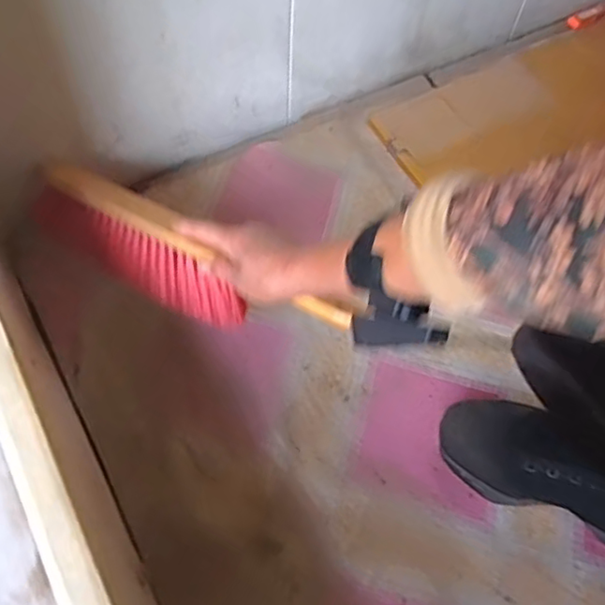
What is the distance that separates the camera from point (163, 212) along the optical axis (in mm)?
633

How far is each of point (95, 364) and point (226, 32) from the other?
0.399m

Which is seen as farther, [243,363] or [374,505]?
[243,363]

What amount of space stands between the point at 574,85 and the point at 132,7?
33.41 inches

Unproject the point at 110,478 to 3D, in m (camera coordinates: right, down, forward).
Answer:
(-0.196, 0.179, 0.621)

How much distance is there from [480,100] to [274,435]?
59.7 cm

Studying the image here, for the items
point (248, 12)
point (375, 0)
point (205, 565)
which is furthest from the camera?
point (375, 0)

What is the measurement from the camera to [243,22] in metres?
0.682

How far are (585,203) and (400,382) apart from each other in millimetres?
423

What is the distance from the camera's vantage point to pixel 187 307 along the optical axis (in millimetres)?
615

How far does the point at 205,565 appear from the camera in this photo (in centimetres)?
59.3

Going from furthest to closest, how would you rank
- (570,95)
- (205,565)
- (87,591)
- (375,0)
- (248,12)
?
1. (570,95)
2. (375,0)
3. (248,12)
4. (205,565)
5. (87,591)

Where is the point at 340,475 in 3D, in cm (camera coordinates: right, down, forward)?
(3.9, 18.0, 63.4)

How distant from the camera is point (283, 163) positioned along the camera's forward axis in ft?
2.717

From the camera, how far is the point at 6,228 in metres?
0.719

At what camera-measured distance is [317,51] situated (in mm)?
777

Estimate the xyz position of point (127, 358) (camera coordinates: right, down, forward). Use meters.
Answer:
(-0.196, 0.063, 0.684)

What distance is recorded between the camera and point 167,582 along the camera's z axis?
58.1 centimetres

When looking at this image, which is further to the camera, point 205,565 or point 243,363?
point 243,363

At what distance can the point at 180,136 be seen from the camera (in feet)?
2.527

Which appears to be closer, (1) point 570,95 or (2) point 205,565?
(2) point 205,565

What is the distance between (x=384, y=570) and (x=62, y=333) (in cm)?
42.5

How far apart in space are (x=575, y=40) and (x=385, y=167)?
0.488 m
